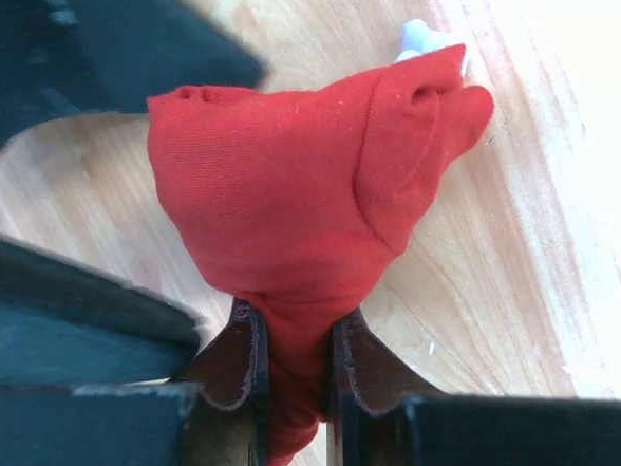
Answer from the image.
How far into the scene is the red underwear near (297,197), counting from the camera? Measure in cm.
9.5 cm
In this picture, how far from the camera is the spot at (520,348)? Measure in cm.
14.1 cm
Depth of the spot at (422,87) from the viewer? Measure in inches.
3.8 in
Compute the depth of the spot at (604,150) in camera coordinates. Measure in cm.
11.6 cm
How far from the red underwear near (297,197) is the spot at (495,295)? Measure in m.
0.078 m
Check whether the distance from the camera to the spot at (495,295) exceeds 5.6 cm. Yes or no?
yes
